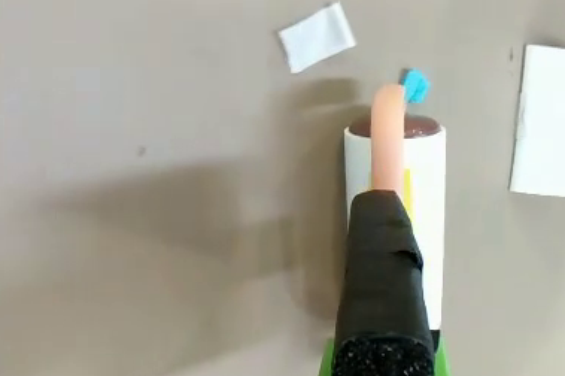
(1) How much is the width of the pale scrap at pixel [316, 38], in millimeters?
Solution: Around 21 mm
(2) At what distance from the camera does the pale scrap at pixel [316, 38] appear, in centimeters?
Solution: Around 22.8 cm
